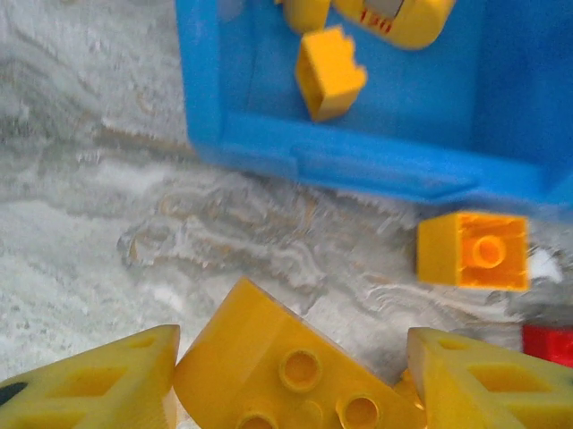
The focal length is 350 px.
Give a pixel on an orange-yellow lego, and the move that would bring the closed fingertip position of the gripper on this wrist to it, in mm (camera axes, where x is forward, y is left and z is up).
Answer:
[286,375], offset (-16, 2, 0)

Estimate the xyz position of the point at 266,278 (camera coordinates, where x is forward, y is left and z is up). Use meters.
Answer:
(0.180, 0.013, -0.032)

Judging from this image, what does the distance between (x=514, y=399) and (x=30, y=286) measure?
199mm

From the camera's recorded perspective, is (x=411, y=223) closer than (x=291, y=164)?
No

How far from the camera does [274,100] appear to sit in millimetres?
190

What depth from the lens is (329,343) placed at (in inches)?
3.18

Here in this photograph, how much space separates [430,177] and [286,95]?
0.093 meters

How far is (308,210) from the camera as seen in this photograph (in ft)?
0.611

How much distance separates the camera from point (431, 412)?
0.247ft

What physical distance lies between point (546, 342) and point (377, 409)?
14.4 cm

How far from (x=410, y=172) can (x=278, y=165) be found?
2.06 inches

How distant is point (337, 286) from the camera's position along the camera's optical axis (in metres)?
0.182

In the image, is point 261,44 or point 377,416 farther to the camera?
point 261,44

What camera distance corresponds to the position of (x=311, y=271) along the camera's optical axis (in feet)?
0.597

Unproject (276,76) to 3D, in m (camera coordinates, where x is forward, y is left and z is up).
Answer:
(0.192, 0.008, 0.076)

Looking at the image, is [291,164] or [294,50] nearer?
[291,164]

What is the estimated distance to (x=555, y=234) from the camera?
0.195 m

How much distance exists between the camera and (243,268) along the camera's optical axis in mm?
180
